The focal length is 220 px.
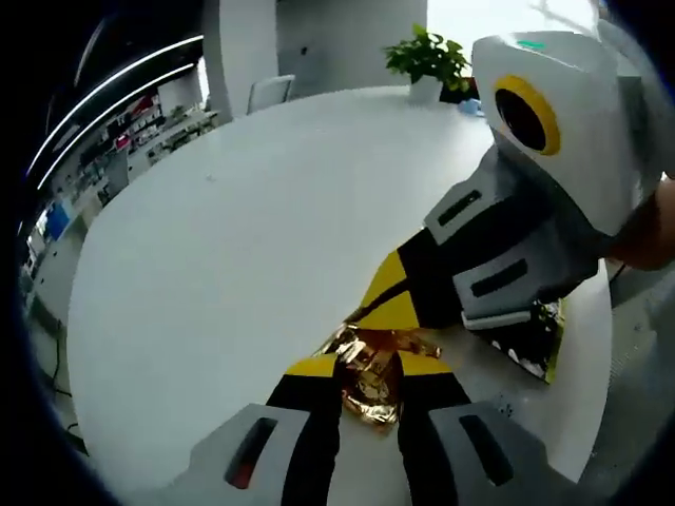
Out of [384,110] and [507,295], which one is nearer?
[507,295]

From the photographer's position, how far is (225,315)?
144 mm

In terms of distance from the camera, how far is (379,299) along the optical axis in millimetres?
126

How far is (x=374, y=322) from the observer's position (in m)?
0.120

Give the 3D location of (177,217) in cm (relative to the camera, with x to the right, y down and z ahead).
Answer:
(-26.0, -5.9, 23.6)

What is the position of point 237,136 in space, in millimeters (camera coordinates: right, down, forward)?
(-330, -330, 471)

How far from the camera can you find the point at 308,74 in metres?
2.113

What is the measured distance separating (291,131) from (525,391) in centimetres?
57.1

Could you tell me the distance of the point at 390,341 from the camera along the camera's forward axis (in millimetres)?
129

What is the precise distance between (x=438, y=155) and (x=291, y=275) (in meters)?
0.296

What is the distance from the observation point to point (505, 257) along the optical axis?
80 millimetres

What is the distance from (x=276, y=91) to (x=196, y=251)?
3.729 feet

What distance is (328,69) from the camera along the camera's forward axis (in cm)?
199.2

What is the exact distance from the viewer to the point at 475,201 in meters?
0.097

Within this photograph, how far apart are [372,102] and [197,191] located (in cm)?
67.6

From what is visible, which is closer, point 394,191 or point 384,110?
point 394,191

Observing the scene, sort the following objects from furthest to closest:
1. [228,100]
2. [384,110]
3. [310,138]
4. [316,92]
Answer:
[316,92]
[228,100]
[384,110]
[310,138]
